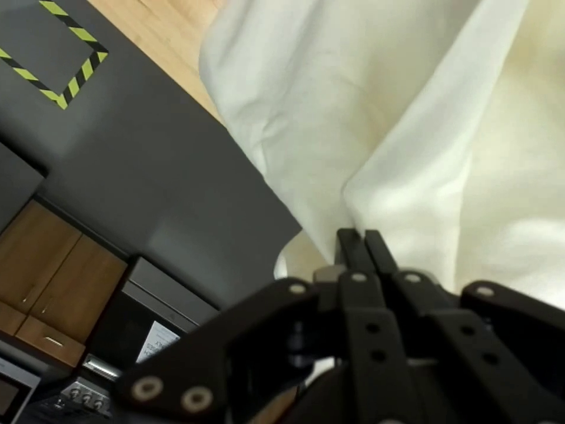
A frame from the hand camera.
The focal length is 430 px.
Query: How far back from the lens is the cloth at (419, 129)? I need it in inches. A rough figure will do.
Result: about 6 inches
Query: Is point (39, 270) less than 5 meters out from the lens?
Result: yes
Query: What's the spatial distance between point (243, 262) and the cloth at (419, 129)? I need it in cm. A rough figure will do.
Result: about 264 centimeters
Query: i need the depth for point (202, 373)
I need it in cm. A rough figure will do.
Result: about 9 centimeters
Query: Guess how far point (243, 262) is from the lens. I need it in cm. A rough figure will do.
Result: about 275 centimeters
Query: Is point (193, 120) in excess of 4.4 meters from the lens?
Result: no
